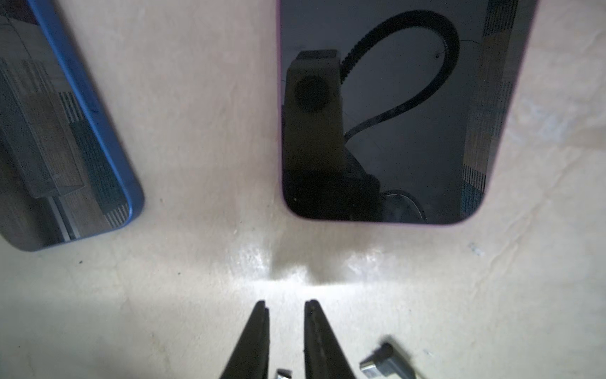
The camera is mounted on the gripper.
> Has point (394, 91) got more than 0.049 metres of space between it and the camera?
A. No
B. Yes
B
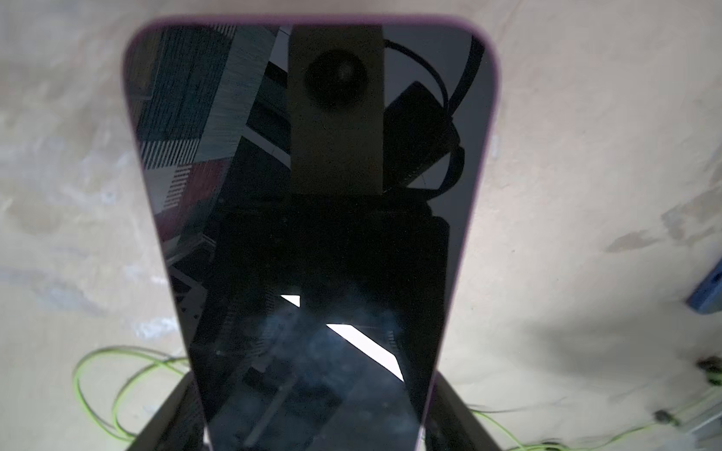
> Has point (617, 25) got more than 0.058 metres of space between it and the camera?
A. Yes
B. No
A
